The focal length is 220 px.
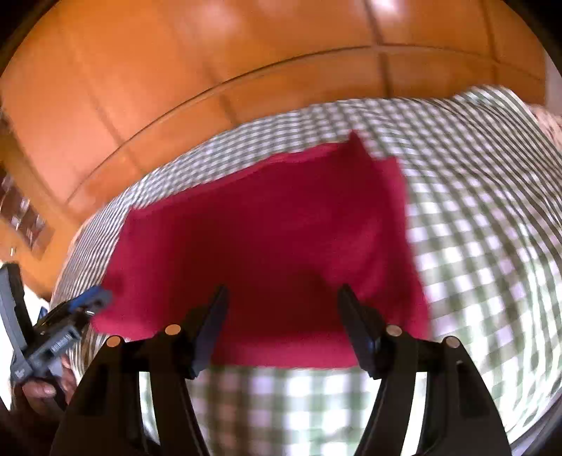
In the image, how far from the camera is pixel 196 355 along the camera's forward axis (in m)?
0.069

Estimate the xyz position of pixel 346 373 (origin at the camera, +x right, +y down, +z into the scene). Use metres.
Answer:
(0.042, 0.088, 0.118)

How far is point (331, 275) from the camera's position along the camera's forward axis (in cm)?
16.1

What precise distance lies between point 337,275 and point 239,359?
97 millimetres

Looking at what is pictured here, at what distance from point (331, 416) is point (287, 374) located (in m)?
0.043

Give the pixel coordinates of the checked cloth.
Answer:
[491, 228]

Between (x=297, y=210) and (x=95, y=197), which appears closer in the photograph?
(x=297, y=210)

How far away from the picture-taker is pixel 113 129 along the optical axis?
48.3cm

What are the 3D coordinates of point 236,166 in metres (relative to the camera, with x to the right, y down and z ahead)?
(-0.076, -0.121, 0.353)

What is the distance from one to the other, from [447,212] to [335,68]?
415 millimetres

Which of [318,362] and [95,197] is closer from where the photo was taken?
[318,362]

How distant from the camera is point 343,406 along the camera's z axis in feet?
0.336

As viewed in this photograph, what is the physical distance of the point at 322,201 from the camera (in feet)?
0.692

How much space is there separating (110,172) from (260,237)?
2.584 feet

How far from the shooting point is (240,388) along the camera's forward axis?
12.8cm

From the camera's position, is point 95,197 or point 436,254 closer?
point 436,254

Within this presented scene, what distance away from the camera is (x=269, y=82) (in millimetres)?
414

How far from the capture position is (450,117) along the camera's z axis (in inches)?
10.67
